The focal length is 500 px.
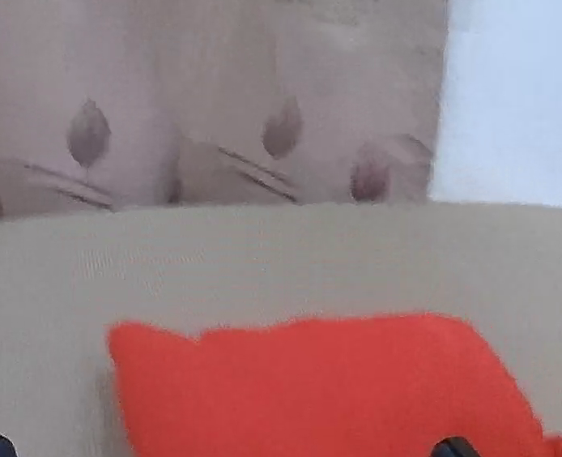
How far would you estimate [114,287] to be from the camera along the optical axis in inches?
16.10

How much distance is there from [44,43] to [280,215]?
0.347m

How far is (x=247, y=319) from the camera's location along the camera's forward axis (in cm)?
37.4

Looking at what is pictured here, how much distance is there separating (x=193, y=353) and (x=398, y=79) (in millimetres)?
488

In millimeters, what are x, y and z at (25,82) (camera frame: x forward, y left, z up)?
(505, 287, 178)

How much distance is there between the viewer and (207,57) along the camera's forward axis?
531 millimetres

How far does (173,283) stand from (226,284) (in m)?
0.046

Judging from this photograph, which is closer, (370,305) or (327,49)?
(370,305)

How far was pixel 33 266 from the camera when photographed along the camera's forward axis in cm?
43.4

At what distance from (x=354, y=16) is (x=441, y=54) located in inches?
5.36

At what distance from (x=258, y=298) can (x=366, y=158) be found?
1.057 ft

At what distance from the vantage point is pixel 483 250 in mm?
552

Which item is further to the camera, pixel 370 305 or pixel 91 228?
pixel 91 228

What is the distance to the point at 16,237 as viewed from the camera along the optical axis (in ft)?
1.635

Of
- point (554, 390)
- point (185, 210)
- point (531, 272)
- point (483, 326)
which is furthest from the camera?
point (185, 210)

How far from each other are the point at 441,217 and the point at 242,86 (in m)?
0.308

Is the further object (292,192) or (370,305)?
(292,192)

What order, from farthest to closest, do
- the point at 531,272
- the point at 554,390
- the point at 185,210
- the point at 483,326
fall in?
the point at 185,210 > the point at 531,272 > the point at 483,326 > the point at 554,390

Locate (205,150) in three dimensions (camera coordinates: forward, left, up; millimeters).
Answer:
(580, 88, 93)

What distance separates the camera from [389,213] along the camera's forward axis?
63.9cm

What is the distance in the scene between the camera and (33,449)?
23.0 cm

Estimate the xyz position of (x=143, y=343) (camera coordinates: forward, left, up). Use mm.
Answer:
(263, 76, -63)

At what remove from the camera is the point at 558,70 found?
684 millimetres
